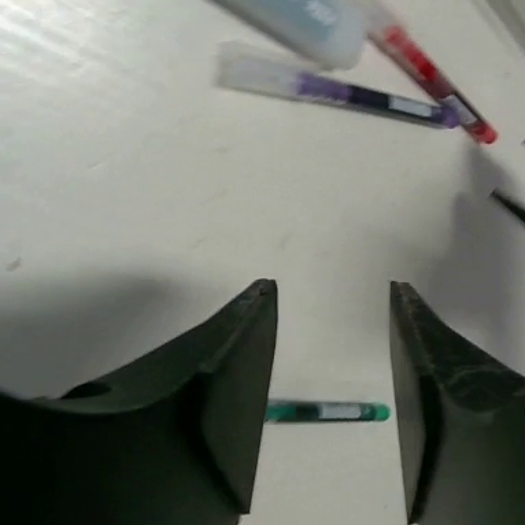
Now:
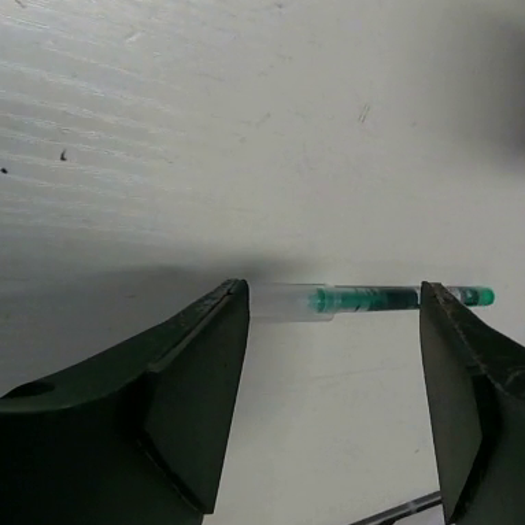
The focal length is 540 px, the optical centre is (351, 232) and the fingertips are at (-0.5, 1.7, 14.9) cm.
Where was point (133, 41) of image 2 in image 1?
[96, 170]
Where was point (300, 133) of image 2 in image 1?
[230, 255]
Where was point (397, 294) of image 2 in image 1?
[304, 409]
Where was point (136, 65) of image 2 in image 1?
[95, 189]
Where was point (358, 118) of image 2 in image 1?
[280, 246]
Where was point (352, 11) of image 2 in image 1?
[281, 158]
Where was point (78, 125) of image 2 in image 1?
[35, 237]
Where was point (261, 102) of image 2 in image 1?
[198, 226]
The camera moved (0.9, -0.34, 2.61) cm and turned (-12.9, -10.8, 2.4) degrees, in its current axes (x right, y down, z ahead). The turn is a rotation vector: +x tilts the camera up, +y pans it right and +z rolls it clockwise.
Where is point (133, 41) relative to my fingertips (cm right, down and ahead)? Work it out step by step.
Match in image 1: (96, 170)
Lens distortion: small
Without the rotation = (96, 170) rotated by (12.9, 10.8, -2.4) degrees = (198, 59)
Disparity in x = 198 − 133 = 65 px
Pixels from centre = 198 − 351 = -153 px
Depth = (focal length × move right − pixels from centre × move ahead) / disparity = (540 × 0.9 − (-153) × 2.61) / 65 = (486 − (-399.33)) / 65 = 885.33 / 65 = 13.6 cm
Right of the camera = (x − centre x) × depth / focal length = (133 − 351) × 13.6 / 540 = -5.5 cm
Down from the camera = (y − centre y) × depth / focal length = (41 − 232) × 13.6 / 540 = -4.8 cm
Offset = (right, down, depth) − fingertips = (-5.5, -4.8, 13.6) − (-0.5, 1.7, 14.9) = (-5.0, -6.5, -1.3) cm
Would closing now pinch that exact spot? no
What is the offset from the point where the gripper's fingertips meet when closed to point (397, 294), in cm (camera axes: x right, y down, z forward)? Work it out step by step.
Match in image 1: (304, 409)
Lens distortion: small
Without the rotation = (304, 409) rotated by (12.9, 10.8, -2.4) degrees = (411, 281)
Disparity in x = 411 − 397 = 14 px
Pixels from centre = 411 − 351 = 60 px
Depth = (focal length × move right − pixels from centre × move ahead) / disparity = (540 × 0.9 − 60 × 2.61) / 14 = (486 − 156.6) / 14 = 329.4 / 14 = 23.5 cm
Right of the camera = (x − centre x) × depth / focal length = (397 − 351) × 23.5 / 540 = 2.0 cm
Down from the camera = (y − centre y) × depth / focal length = (294 − 232) × 23.5 / 540 = 2.7 cm
Offset = (right, down, depth) − fingertips = (2.0, 2.7, 23.5) − (-0.5, 1.7, 14.9) = (2.5, 1.0, 8.6) cm
Would closing now pinch that exact spot? no
